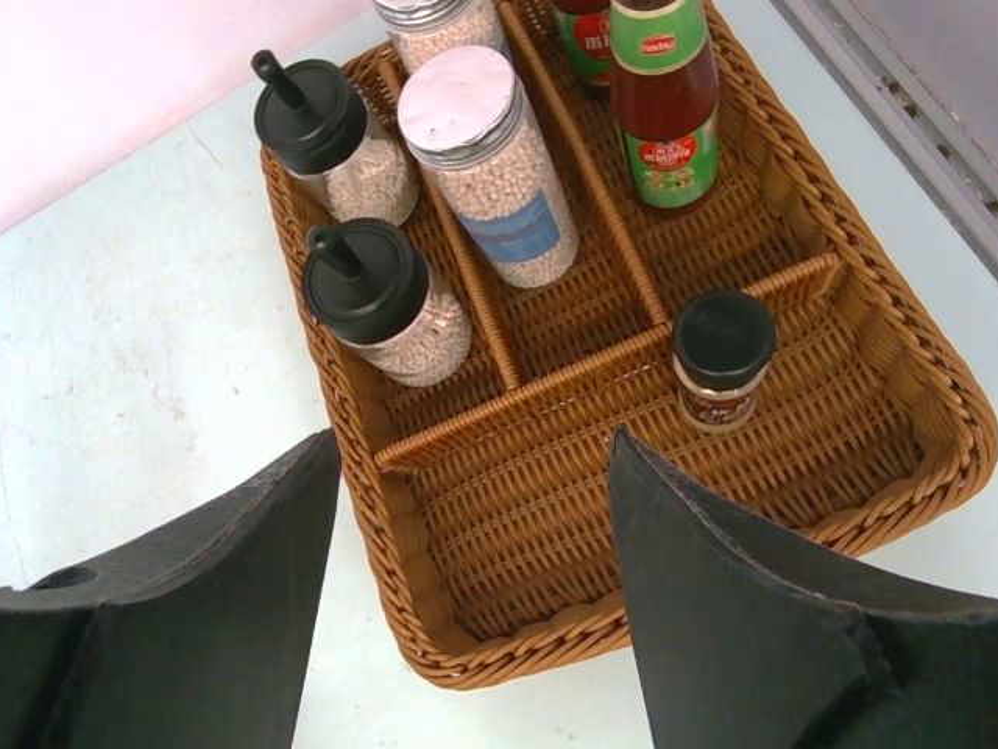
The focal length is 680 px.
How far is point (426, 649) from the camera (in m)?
0.33
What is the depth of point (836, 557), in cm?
8.5
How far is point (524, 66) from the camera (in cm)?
42.9
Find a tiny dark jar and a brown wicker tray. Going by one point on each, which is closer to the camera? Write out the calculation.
Tiny dark jar: pixel (722, 342), depth: about 27.6 cm
Brown wicker tray: pixel (864, 448), depth: about 34.1 cm
Compare the depths: 27.6 < 34.1
Closer to the camera: tiny dark jar
